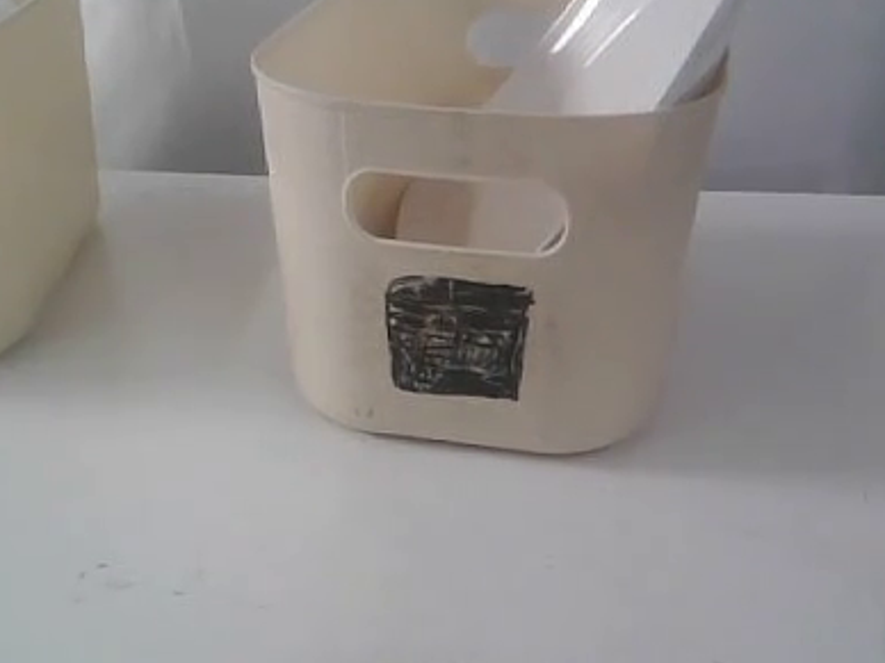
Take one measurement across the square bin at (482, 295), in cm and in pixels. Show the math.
Real size ≈ 15.5 cm
Opposite edges: (272, 176), (691, 225)
Size in the image = √((691 - 272)² + (225 - 176)²) = 422 px
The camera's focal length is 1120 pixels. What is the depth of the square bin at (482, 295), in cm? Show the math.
Depth = focal length × real size / size in the image = 1120 × 15.5 / 422 = 41.1 cm
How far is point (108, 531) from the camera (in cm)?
43.6
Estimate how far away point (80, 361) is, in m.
0.550
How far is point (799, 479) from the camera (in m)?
0.471
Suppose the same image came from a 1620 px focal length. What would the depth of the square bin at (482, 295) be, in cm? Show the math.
Depth = focal length × real size / size in the image = 1620 × 15.5 / 422 = 59.5 cm
